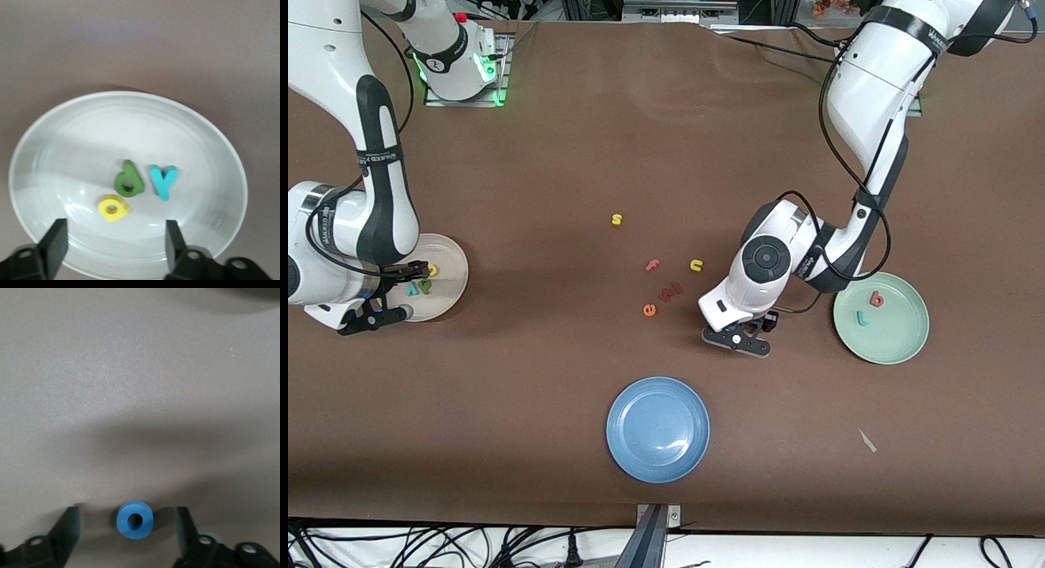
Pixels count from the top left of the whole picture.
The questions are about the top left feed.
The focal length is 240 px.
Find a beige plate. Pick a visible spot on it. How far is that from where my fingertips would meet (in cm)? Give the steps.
Where the fingertips would meet: at (118, 230), depth ≈ 16.4 cm
Beige plate: at (34, 155), depth ≈ 19.8 cm
Ahead = object depth - fingertip depth = 19.8 - 16.4 = 3.4 cm
Right of the fingertips ≈ -7.2 cm
Down from the fingertips ≈ -5.0 cm
Straight-line distance = sqrt(ahead^2 + right^2 + down^2) = sqrt(3.4^2 + (-7.2)^2 + (-5.0)^2) = 9.4 cm
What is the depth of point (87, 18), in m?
0.167
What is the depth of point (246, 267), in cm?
10.1
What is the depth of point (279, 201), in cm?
22.1
